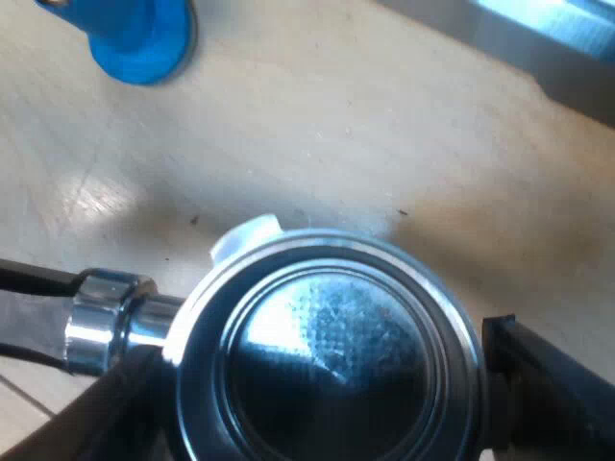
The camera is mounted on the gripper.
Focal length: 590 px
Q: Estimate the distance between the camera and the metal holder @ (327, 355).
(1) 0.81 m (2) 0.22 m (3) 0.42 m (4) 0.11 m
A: 4
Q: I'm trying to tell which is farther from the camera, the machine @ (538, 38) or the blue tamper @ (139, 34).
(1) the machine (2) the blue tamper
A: 2
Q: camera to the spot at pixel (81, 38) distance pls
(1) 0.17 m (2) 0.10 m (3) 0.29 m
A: 3
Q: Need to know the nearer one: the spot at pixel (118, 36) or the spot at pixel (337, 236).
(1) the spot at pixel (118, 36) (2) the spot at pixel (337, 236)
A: 2
